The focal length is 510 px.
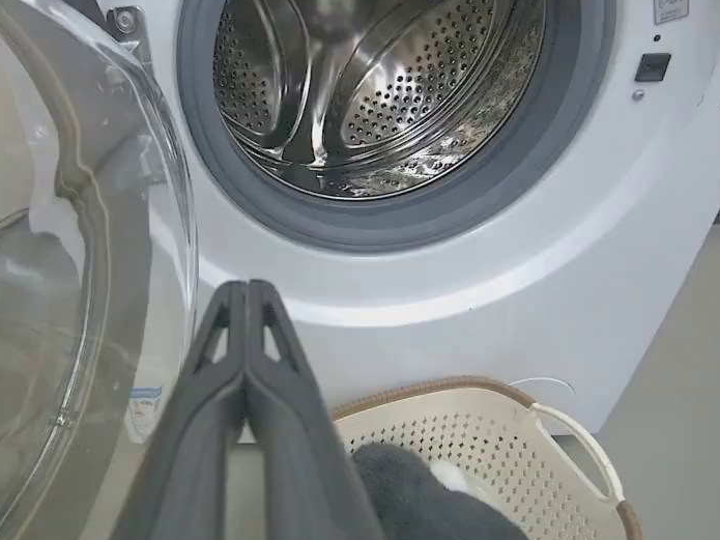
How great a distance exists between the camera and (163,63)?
37.8 centimetres

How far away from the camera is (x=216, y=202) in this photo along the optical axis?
45.6cm

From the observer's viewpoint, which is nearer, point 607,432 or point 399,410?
point 399,410

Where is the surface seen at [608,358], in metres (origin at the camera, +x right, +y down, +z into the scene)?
(0.269, 0.097, 0.621)

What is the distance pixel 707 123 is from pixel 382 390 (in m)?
0.390

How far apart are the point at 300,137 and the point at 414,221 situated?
39.2 centimetres

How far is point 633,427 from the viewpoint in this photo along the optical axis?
0.760m

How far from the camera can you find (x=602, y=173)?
49.8 cm

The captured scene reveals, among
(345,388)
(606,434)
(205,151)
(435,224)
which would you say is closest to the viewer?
(205,151)

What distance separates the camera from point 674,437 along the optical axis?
2.470 feet

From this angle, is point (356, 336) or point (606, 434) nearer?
point (356, 336)

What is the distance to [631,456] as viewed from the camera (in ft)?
2.366

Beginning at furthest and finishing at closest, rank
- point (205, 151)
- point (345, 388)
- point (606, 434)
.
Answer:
1. point (606, 434)
2. point (345, 388)
3. point (205, 151)

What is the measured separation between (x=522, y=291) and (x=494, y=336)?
0.062m

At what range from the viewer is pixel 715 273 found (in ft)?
3.490

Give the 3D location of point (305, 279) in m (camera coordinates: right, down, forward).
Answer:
(-0.057, 0.010, 0.520)

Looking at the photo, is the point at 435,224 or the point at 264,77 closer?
the point at 435,224

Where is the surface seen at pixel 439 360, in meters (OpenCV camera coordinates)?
(0.084, 0.099, 0.588)

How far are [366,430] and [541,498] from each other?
192 millimetres

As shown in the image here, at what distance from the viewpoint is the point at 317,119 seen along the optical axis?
81.3cm

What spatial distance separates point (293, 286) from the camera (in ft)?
1.711

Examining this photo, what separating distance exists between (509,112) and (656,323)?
0.927 feet

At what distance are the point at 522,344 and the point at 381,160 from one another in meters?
0.364
